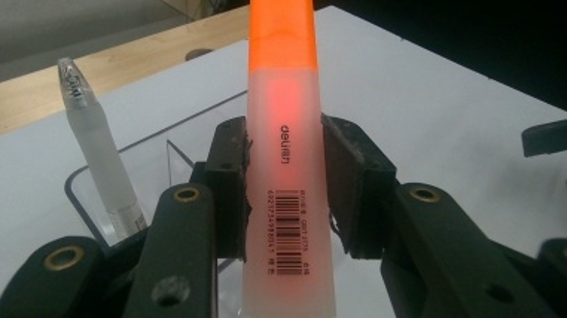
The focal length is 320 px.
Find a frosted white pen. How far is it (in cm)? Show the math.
Pixel: (95, 146)
Edge pixels: (83, 152), (112, 141)
Size in pixels = √((112 − 83)² + (152 − 141)²) = 31 px
Real size ≈ 1.0 cm
Distance from the camera = focal length × real size / size in pixels = 320 × 1.0 / 31 = 10.3 cm
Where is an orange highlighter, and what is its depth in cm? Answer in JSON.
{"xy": [282, 146], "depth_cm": 9.0}
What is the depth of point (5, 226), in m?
0.201
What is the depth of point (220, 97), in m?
0.327
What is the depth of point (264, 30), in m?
0.101
